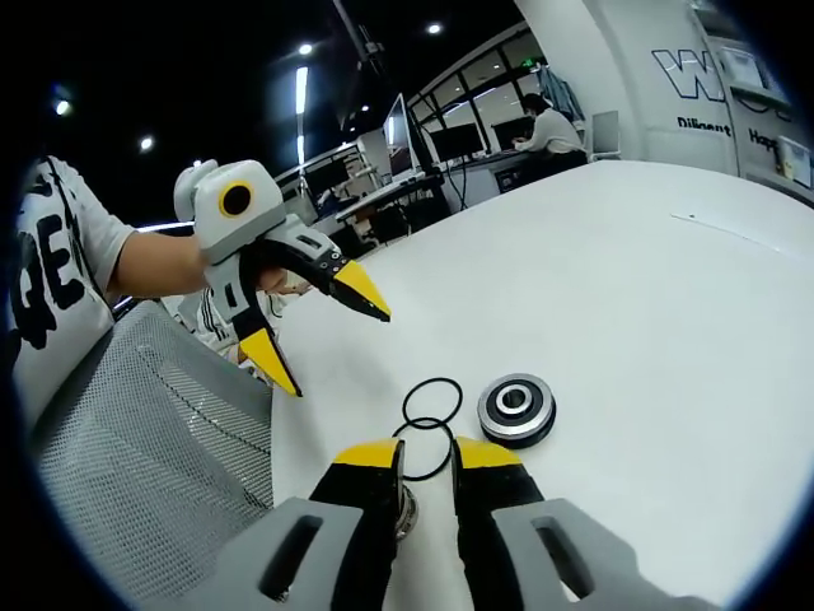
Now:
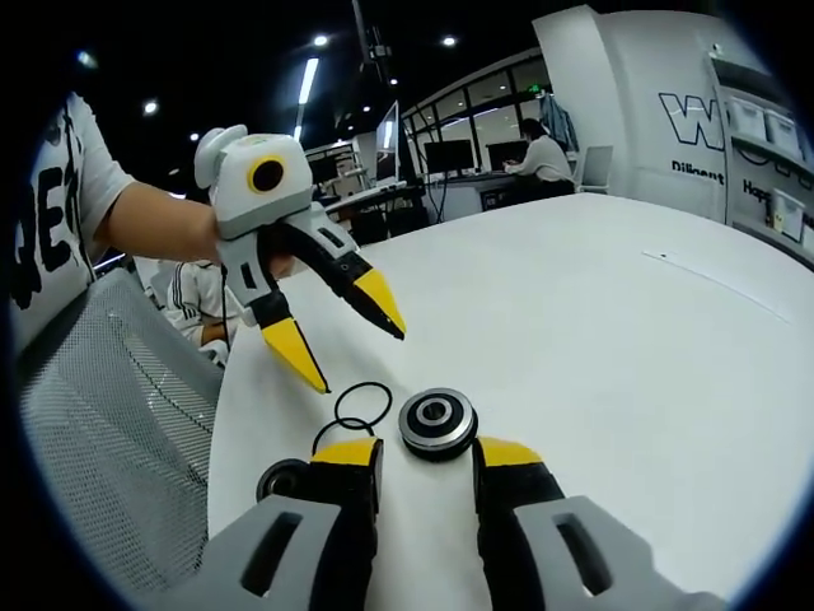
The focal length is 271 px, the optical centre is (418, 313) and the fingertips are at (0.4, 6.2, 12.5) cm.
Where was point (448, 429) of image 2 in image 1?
[529, 416]
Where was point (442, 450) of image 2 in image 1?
[525, 438]
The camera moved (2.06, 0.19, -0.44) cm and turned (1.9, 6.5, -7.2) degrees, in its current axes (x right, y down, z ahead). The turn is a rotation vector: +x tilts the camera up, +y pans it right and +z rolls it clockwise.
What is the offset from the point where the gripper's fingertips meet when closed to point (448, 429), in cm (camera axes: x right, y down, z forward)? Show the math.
In image 1: (529, 416)
Lens distortion: too large to triangulate
Estimated depth ≈ 13.1 cm
Right of the camera ≈ 1.5 cm
Down from the camera ≈ 6.0 cm
From the fingertips = (right, down, depth) − fingertips = (1.5, 6.0, 13.1) − (0.4, 6.2, 12.5) = (1.1, -0.2, 0.6) cm
Between the fingers? maybe
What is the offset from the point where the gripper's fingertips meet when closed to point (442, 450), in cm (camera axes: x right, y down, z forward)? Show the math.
In image 1: (525, 438)
Lens distortion: too large to triangulate
Estimated depth ≈ 12.6 cm
Right of the camera ≈ 1.2 cm
Down from the camera ≈ 7.0 cm
From the fingertips = (right, down, depth) − fingertips = (1.2, 7.0, 12.6) − (0.4, 6.2, 12.5) = (0.8, 0.8, 0.1) cm
Between the fingers? yes
